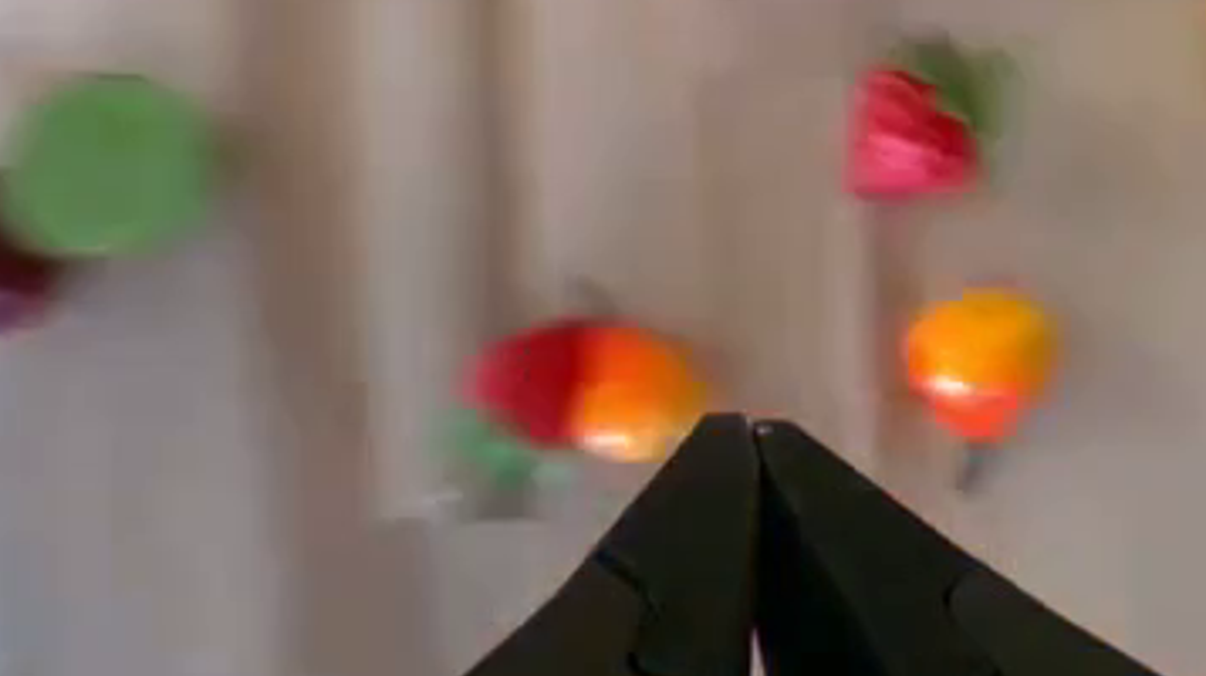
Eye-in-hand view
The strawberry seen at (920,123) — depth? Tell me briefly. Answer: The distance between the lens and the strawberry seen at (920,123) is 240mm.
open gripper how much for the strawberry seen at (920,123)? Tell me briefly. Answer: In reality, the strawberry seen at (920,123) is 30mm wide.
